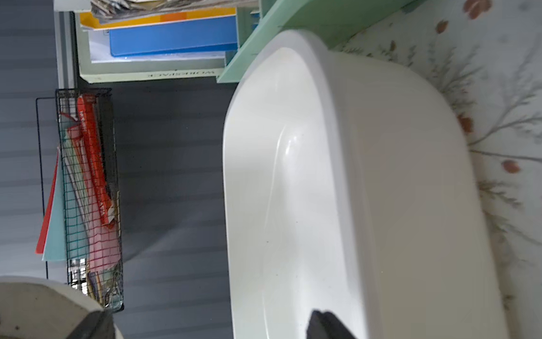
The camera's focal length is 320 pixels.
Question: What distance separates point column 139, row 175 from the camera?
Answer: It's roughly 61.8 cm from the lens.

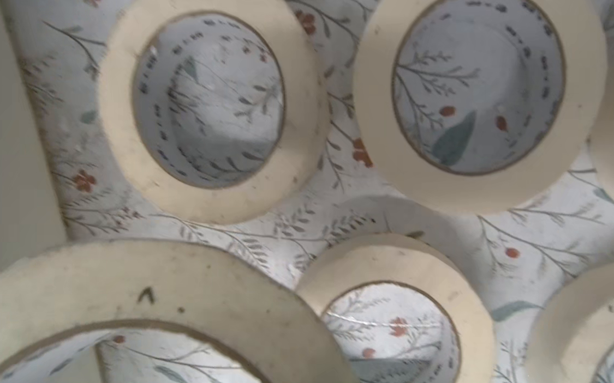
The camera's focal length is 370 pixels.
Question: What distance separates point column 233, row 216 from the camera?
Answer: It's roughly 19.8 cm from the lens.

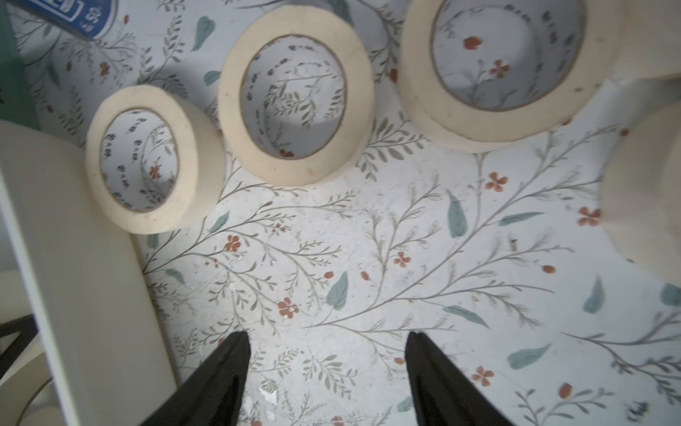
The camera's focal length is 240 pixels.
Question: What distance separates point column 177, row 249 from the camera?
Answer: It's roughly 24.1 cm from the lens.

